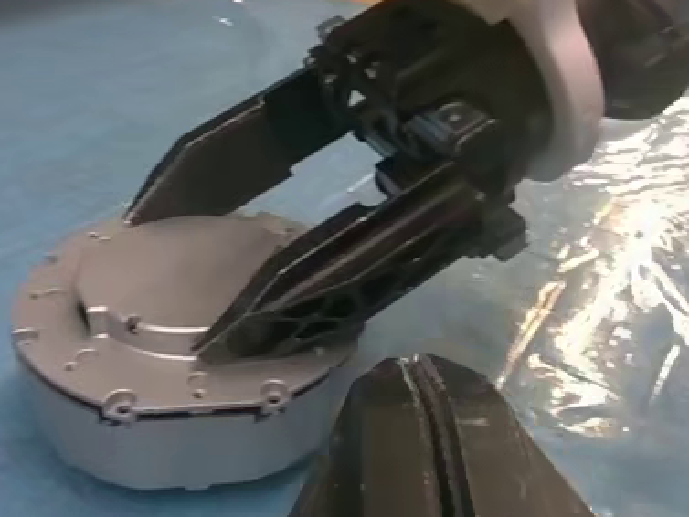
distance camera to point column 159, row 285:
0.18 meters
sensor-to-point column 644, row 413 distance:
0.21 meters
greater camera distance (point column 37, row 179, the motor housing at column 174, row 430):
point column 37, row 179
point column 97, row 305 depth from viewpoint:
0.17 meters
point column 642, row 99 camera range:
0.19 meters
